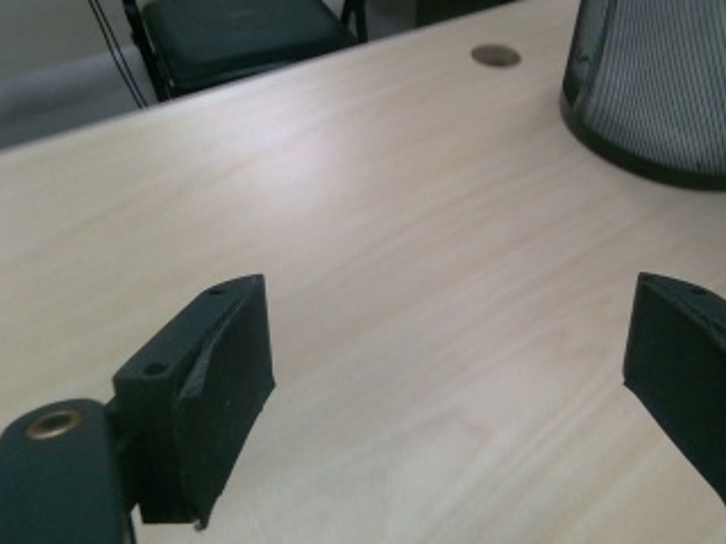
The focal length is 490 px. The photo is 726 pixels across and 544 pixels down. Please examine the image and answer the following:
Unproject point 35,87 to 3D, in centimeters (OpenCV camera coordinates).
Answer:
(-101.0, -57.3, 159.3)

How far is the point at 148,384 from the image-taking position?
0.066 m

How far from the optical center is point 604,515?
0.675 ft

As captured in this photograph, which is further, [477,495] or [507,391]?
[507,391]

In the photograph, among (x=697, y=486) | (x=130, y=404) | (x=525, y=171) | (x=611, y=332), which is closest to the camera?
(x=130, y=404)

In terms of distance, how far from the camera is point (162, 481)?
0.069 meters

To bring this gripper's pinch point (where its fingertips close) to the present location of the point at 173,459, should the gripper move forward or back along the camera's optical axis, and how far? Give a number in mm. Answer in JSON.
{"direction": "back", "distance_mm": 44}

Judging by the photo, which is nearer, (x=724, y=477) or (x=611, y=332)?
(x=724, y=477)

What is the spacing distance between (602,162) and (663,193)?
50 mm

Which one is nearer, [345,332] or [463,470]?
[463,470]

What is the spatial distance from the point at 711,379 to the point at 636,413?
18.9 centimetres

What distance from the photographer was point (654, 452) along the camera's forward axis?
0.221m

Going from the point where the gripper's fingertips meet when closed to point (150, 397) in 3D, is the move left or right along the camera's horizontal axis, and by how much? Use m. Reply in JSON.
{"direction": "left", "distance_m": 0.046}

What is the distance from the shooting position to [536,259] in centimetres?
29.9

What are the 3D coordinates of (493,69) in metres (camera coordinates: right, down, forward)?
(0.124, -0.192, 0.456)

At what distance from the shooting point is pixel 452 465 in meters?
0.222

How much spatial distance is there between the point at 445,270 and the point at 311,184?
4.62 inches

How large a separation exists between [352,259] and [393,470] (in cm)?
12.8

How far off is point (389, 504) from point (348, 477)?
0.022 metres

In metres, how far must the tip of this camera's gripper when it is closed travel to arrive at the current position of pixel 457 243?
0.202

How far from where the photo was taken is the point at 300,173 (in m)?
0.357

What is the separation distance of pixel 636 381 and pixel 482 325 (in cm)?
17.7

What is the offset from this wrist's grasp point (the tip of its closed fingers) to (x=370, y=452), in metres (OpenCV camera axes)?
(-0.014, 0.076, 0.115)

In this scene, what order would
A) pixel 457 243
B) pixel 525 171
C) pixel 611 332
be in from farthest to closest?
pixel 525 171 → pixel 457 243 → pixel 611 332

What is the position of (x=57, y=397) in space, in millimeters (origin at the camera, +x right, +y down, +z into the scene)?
(-148, 61, 250)

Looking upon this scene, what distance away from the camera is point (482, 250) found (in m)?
0.304

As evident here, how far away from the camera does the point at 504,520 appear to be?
0.207 metres
